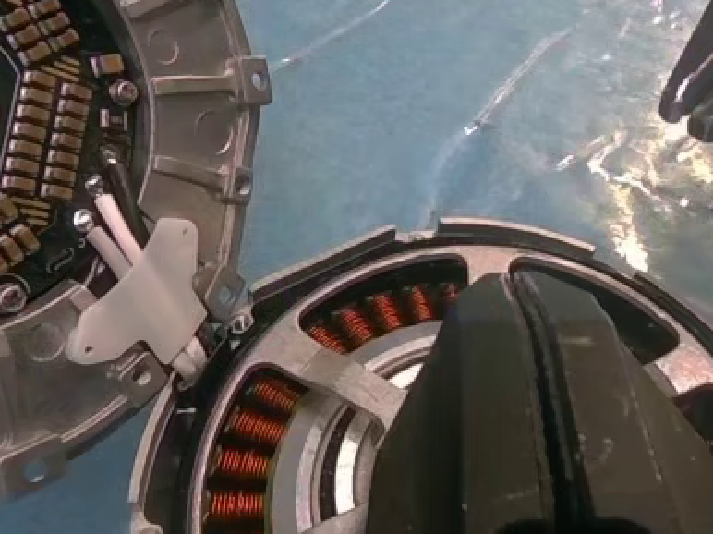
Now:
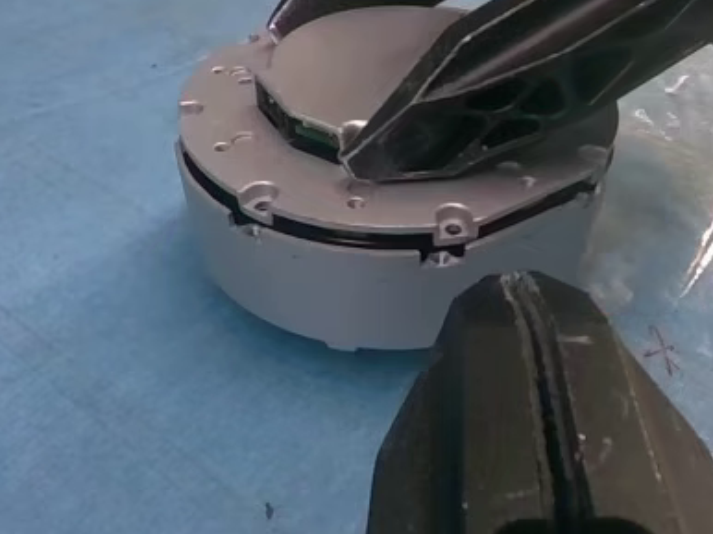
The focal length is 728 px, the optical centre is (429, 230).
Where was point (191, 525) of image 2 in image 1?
out of view
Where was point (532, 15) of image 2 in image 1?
moved
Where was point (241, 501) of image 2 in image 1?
out of view
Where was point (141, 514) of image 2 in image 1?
out of view
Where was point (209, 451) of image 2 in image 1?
out of view
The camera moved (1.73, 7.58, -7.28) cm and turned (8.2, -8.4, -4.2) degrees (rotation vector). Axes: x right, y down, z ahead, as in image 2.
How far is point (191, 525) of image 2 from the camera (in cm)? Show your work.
In image 1: out of view, so can't triangulate
Depth ≈ 11.9 cm
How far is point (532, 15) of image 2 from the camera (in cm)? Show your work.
In image 1: it moved, so can't triangulate
Depth ≈ 11.4 cm
